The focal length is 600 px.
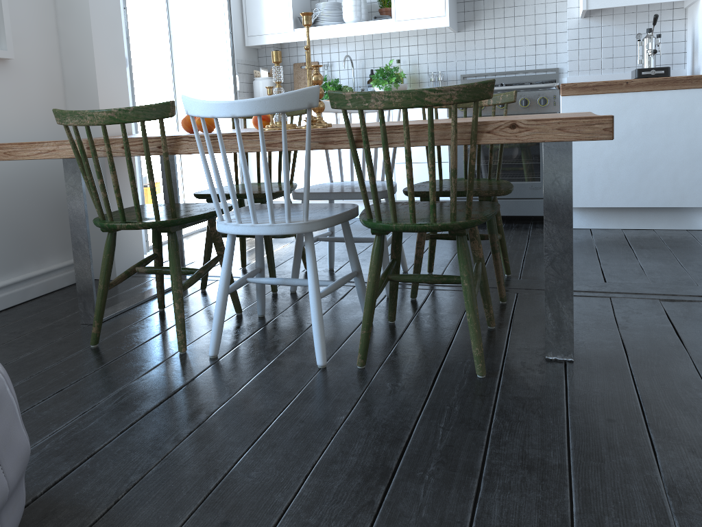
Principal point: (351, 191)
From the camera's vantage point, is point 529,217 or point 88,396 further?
point 529,217

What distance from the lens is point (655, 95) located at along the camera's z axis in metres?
3.40

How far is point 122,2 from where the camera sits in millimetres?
3208

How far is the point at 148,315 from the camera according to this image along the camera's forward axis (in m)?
2.42

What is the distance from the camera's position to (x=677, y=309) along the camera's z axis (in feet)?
7.14

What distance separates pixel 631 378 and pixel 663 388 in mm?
86

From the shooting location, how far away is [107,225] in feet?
6.53

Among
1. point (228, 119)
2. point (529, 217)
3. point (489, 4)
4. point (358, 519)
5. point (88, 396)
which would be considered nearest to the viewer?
point (358, 519)

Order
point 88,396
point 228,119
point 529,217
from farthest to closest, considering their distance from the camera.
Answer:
1. point 228,119
2. point 529,217
3. point 88,396

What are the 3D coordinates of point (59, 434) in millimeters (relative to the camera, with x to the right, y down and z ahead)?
(-727, 605, 1508)

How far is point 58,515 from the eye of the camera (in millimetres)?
1188

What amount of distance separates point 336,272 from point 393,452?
1.62m

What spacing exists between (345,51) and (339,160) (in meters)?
2.13

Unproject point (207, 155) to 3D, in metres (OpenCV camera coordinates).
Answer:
(-3.39, -0.85, 14.26)

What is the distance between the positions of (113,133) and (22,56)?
0.52 metres

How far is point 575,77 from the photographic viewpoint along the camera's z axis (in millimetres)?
4157

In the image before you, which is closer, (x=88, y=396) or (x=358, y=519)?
(x=358, y=519)

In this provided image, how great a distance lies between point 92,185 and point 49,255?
1068 mm

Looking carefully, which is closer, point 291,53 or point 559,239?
point 559,239

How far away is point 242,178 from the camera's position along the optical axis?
4.43 m

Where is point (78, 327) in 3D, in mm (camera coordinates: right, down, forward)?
(-1047, 523, 2319)

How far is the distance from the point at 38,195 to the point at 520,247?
244 cm

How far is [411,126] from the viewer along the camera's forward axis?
66.5 inches
